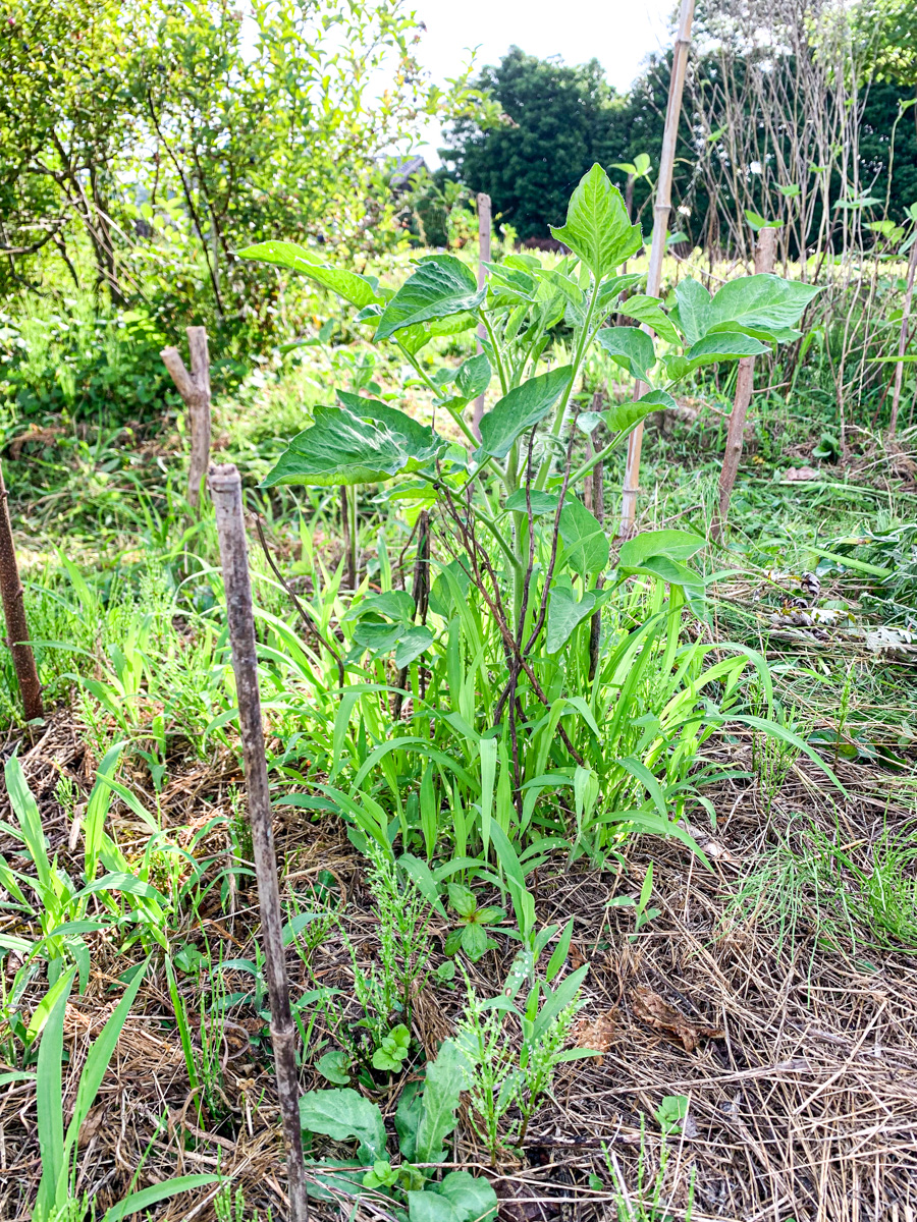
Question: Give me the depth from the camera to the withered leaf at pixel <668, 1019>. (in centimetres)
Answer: 121.8

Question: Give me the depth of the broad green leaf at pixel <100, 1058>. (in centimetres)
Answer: 104.0

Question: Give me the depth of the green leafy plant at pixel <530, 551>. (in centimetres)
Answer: 127.1

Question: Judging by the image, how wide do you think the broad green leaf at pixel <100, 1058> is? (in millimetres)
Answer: 21

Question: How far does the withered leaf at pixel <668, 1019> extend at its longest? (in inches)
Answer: 4.5

